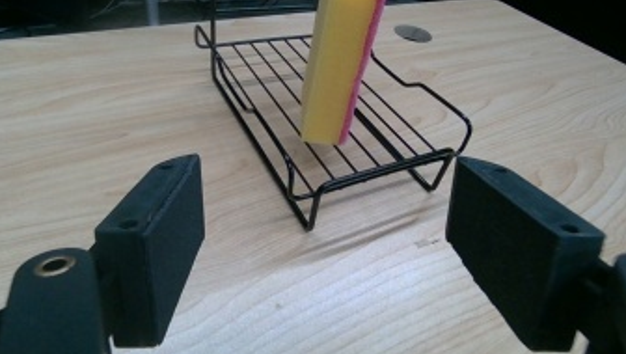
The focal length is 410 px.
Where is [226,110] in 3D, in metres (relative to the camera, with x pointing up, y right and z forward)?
(0.057, -0.075, 0.343)

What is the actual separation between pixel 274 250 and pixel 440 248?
111 millimetres

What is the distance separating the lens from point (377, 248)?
0.874 ft

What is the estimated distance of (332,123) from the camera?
0.264 m

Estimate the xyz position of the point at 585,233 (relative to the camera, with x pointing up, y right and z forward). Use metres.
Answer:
(-0.009, 0.044, 0.069)

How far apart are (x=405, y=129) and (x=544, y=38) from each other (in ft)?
1.208

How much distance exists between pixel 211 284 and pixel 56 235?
0.097m

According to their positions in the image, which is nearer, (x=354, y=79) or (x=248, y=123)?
(x=354, y=79)

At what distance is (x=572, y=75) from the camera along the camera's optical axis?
0.509 metres

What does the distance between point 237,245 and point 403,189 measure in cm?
13.4

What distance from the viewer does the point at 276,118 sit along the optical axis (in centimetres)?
34.6

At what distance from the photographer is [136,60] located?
0.374m

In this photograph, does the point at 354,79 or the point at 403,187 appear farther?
the point at 403,187

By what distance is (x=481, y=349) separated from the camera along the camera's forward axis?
0.756 ft

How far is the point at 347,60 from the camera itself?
9.11 inches

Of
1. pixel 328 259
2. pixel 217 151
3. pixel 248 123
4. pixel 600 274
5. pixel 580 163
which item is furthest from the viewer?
pixel 580 163

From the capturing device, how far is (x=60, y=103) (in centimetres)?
31.2

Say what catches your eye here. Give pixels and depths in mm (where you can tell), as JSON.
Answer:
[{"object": "sponge", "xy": [343, 43], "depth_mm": 224}, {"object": "rack", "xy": [377, 161]}]
